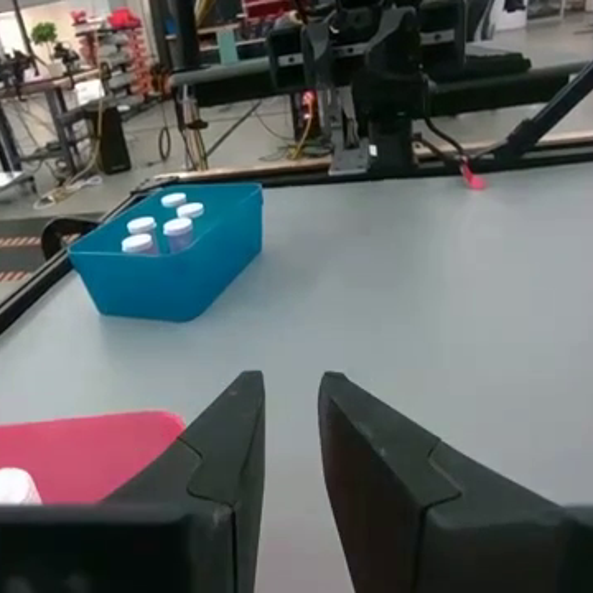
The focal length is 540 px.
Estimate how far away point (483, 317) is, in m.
0.410
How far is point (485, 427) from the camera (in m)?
0.314
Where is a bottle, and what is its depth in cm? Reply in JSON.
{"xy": [178, 229], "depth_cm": 51.3}
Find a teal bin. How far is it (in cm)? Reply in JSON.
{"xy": [163, 287], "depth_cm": 47.7}
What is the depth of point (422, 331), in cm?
40.7
